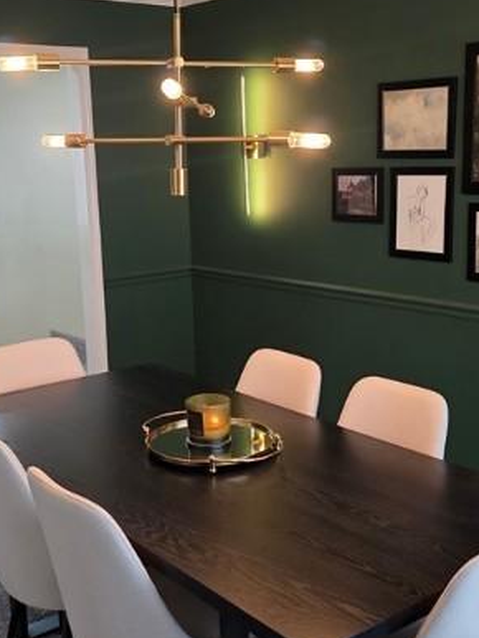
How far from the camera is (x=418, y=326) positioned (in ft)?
12.0

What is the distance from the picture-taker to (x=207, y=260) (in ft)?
15.7

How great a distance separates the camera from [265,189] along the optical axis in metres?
4.30

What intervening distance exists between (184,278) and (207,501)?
3002mm

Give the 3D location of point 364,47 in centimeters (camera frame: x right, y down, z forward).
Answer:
(58, -126, 367)

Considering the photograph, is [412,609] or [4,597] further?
[4,597]

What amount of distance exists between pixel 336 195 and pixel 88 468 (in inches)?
86.1

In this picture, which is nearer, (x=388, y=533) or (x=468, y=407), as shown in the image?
(x=388, y=533)

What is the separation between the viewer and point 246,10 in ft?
13.9

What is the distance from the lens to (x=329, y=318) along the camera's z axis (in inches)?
161

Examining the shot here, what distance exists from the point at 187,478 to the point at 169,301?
9.13 feet

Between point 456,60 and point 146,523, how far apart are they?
2.42 meters

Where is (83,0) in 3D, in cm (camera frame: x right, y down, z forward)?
(-85, -172, 422)

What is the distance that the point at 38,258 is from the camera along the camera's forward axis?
5.31 meters

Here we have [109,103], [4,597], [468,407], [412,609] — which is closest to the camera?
[412,609]

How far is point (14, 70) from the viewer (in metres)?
2.16

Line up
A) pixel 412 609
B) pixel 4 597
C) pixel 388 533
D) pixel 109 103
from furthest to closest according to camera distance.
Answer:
pixel 109 103, pixel 4 597, pixel 388 533, pixel 412 609

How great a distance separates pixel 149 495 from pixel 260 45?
2.89 metres

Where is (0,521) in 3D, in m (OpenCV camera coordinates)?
(-0.65, 0.55, 2.13)

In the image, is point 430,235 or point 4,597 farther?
point 430,235

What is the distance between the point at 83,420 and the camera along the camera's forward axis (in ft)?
8.52

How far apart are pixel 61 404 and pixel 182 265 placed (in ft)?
7.25

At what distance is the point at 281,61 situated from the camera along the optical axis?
7.09ft
